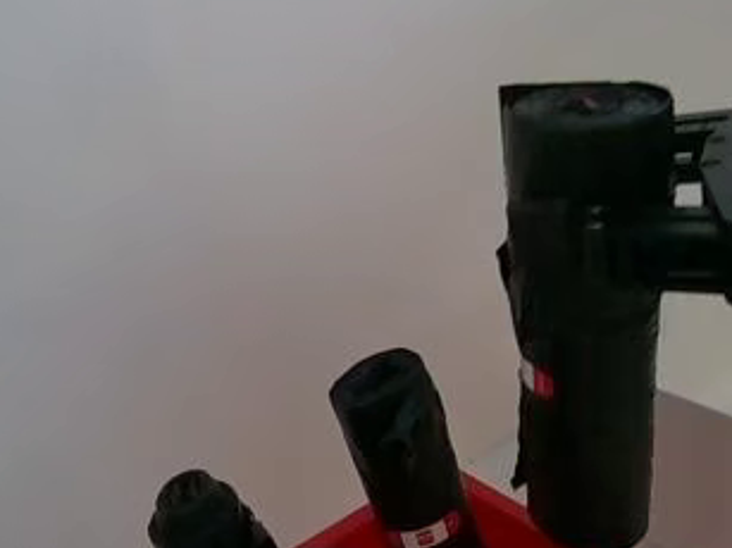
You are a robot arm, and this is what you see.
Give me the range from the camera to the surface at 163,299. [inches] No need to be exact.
About 20 in
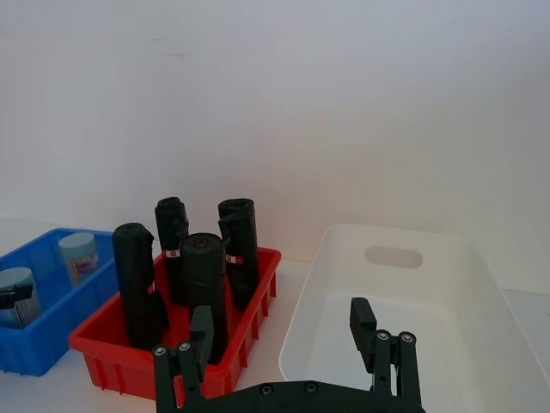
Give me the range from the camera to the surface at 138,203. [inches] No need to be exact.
About 27 in
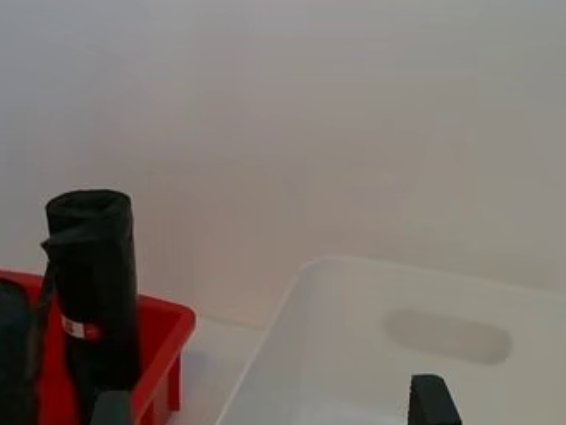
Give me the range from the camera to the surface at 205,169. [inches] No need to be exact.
About 21 in
